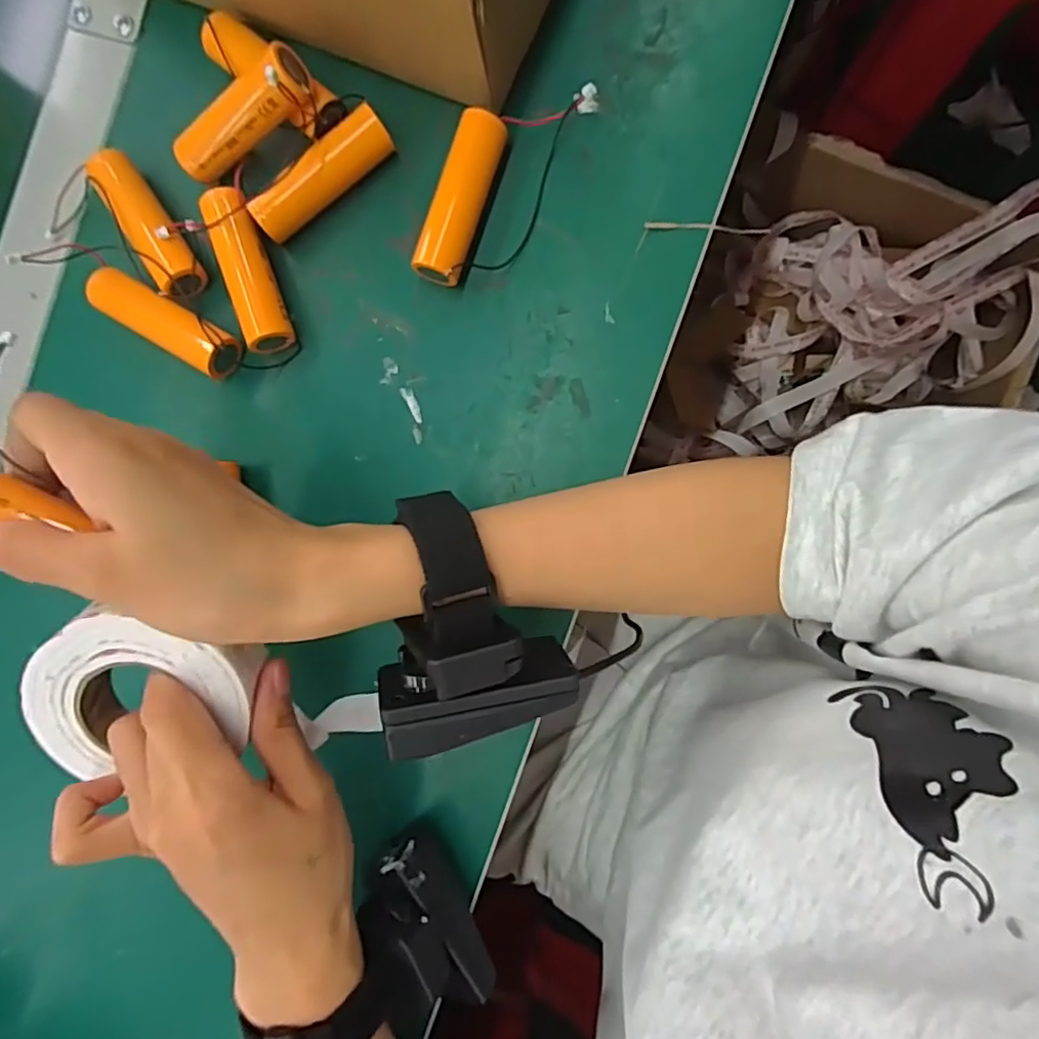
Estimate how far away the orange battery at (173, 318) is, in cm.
29.3
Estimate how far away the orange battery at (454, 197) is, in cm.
27.9
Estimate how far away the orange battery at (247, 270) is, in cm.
29.1
